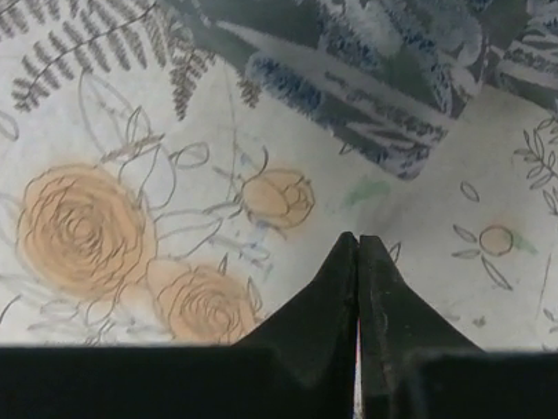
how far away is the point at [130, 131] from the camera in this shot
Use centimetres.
The z-distance from the camera to the point at [130, 131] is 16 centimetres.
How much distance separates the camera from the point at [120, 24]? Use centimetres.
The point at [120, 24] appears at a camera distance of 16 centimetres.
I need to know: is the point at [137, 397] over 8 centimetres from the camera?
No
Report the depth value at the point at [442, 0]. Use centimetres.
The point at [442, 0] has a depth from the camera of 10 centimetres.
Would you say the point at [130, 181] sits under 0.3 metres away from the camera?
Yes
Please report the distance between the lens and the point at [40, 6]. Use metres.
Seen from the camera, the point at [40, 6] lies at a depth of 0.16 metres.
